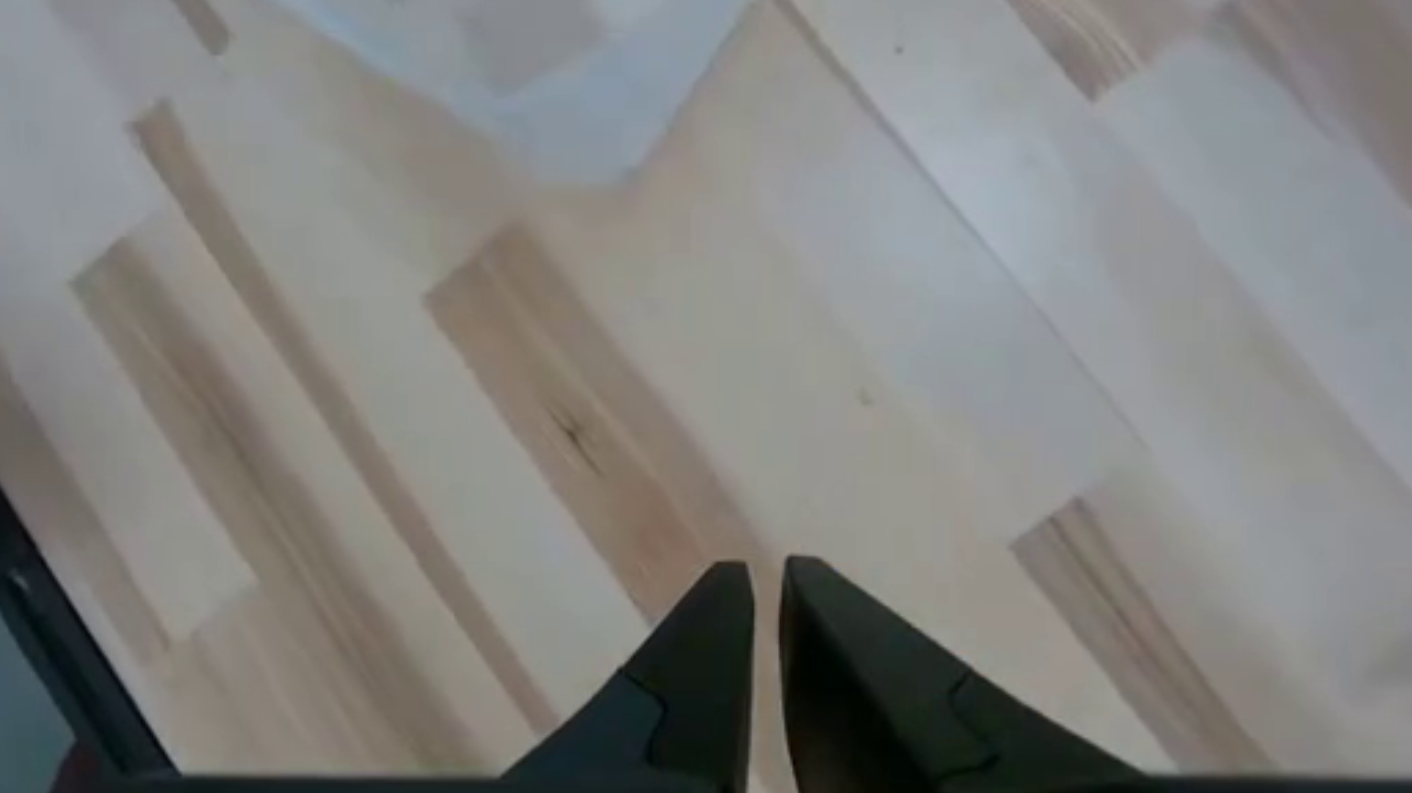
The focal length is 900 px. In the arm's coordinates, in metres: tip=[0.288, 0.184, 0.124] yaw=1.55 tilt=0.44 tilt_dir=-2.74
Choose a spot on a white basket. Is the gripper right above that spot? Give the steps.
White basket: pixel (573, 97)
Spot straight below the gripper: (813, 537)
Offset right in the picture: about -0.067 m
Offset up in the picture: about 0.125 m
Picture right, in the arm's axes = (cos(yaw), sin(yaw)) = (cos(1.55), sin(1.55)) = (0.021, 1.000)
Picture up, in the arm's axes = (-sin(yaw), cos(yaw)) = (-1.000, 0.021)
Move = offset right * picture right + offset up * picture up = -0.067 * (0.021, 1.000) + 0.125 * (-1.000, 0.021) = (-0.126, -0.064) m
Goal = tip + move = (0.288, 0.184) + (-0.126, -0.064) = (0.162, 0.120) m
Length of the move = sqrt((-0.126)^2 + (-0.064)^2) = 0.141 m
Lined up (within 0.02 m)? 0.141 >= 0.02, so no
